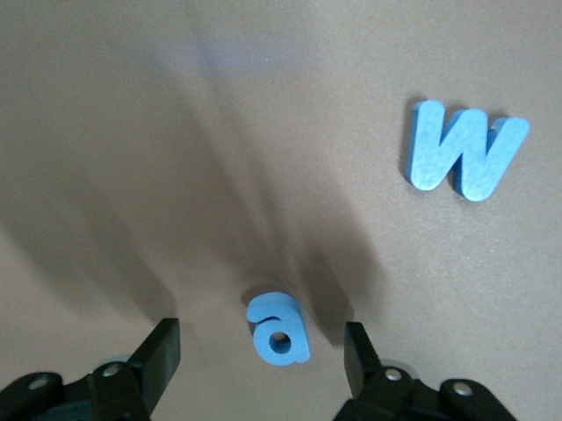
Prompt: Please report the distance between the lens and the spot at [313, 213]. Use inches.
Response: approximately 5.4 inches

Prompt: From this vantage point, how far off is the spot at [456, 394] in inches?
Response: approximately 3.9 inches

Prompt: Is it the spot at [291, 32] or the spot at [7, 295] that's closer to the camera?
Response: the spot at [291, 32]

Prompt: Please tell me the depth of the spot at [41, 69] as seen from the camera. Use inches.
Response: approximately 5.1 inches

